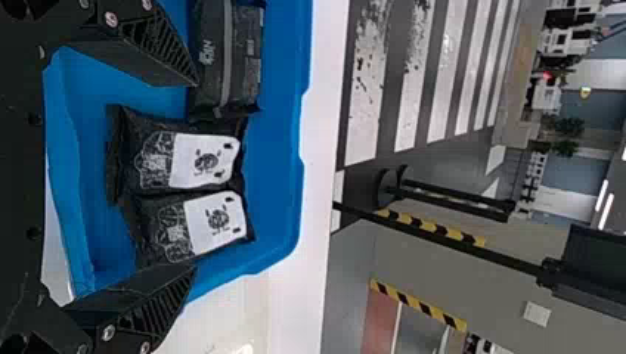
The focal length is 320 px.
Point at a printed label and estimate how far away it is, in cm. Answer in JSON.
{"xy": [214, 213], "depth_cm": 33.7}
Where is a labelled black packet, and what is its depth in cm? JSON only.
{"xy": [183, 224], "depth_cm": 31.5}
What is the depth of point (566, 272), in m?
1.268
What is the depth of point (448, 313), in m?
2.363
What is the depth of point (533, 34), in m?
6.168
